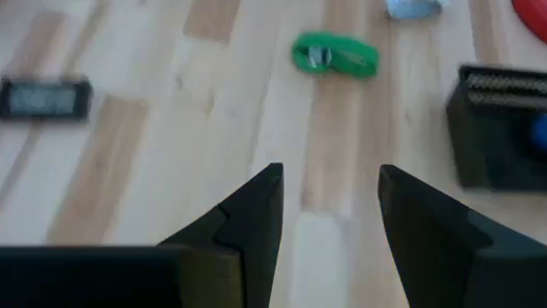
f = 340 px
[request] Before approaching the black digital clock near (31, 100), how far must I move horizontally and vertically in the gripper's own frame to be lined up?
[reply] 224 mm to the left; 25 mm down
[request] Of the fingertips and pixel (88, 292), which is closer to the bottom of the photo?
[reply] pixel (88, 292)
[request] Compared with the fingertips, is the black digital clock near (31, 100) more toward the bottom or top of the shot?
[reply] top
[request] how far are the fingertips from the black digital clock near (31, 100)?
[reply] approximately 277 mm
